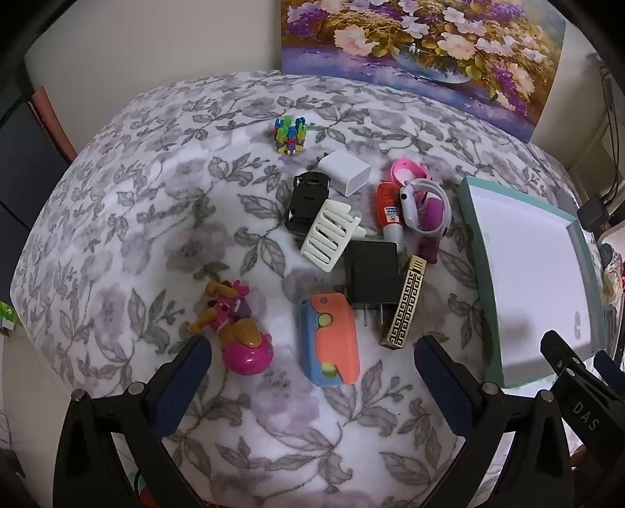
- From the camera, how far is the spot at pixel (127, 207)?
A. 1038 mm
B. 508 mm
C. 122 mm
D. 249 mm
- D
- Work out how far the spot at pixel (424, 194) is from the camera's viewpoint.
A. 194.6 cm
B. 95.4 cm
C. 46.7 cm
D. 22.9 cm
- D
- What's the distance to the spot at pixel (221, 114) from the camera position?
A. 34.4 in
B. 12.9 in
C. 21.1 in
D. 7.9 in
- B
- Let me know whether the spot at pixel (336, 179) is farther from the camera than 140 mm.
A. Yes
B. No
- A
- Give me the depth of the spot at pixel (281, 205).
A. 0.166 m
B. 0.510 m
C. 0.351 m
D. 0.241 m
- D
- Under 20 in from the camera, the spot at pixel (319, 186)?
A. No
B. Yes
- B
